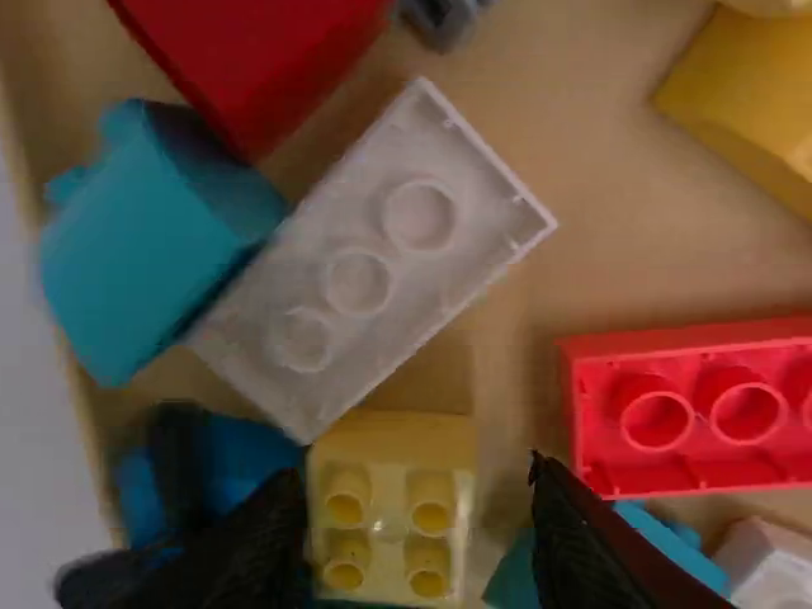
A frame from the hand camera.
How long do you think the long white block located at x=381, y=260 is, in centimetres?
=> It comes to about 6.5 centimetres.
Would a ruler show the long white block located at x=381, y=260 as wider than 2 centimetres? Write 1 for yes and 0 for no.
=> 1
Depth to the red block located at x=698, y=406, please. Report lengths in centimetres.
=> Looks like 9.3 centimetres.
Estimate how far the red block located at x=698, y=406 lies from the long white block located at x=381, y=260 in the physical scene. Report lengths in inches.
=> That's roughly 2.6 inches.
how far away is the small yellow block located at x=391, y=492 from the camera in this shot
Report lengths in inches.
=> It's roughly 3.4 inches from the lens.
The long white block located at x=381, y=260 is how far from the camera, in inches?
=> About 3.4 inches.
